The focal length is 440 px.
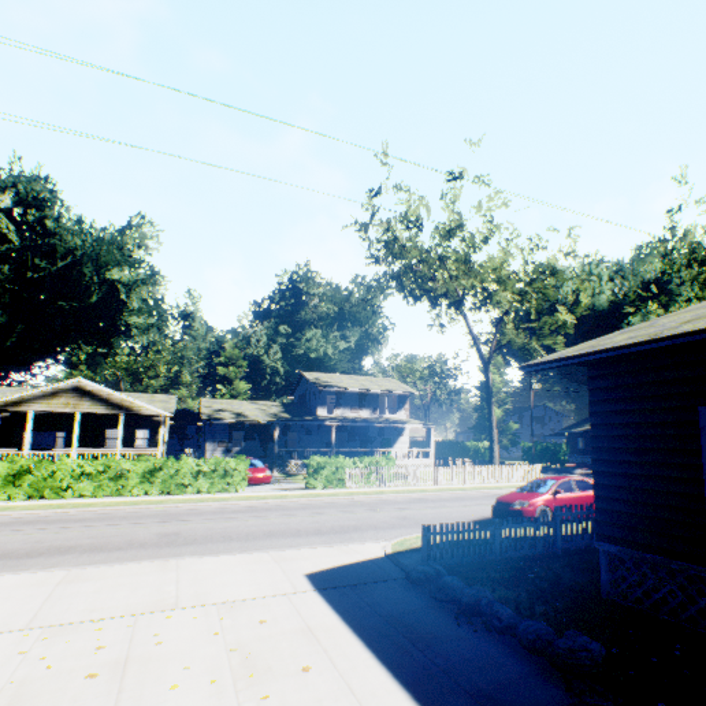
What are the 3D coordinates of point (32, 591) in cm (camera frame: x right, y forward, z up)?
(-596, 835, -448)

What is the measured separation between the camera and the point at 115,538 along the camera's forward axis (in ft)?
42.5

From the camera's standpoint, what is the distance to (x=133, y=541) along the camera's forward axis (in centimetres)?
1260

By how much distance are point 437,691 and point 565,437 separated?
237ft

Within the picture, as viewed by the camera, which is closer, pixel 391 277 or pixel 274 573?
pixel 274 573

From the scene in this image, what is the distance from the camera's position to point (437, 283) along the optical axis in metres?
34.8

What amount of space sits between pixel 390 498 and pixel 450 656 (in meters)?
16.3

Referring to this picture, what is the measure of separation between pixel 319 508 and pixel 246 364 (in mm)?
46310

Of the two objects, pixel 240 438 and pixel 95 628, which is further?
pixel 240 438

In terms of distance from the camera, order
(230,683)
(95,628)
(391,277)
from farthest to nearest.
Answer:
(391,277) → (95,628) → (230,683)

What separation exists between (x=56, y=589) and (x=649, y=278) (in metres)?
82.9

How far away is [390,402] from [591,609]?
144 feet

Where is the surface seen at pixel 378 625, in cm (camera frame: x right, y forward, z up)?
(41, 674, -439)

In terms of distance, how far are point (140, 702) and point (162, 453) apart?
31247 mm

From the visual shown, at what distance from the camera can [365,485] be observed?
25.4 meters

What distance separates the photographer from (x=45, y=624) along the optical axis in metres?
7.03

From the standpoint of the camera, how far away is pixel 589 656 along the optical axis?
5040 mm

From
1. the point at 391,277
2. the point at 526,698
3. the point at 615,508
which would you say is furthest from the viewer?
the point at 391,277

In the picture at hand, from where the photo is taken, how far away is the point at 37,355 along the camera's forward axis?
6217 centimetres

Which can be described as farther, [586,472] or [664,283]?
[664,283]

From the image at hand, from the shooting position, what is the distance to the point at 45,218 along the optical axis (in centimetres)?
5573

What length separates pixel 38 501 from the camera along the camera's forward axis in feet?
64.8

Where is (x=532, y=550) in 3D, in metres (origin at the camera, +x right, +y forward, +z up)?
(4.59, 10.53, -5.05)
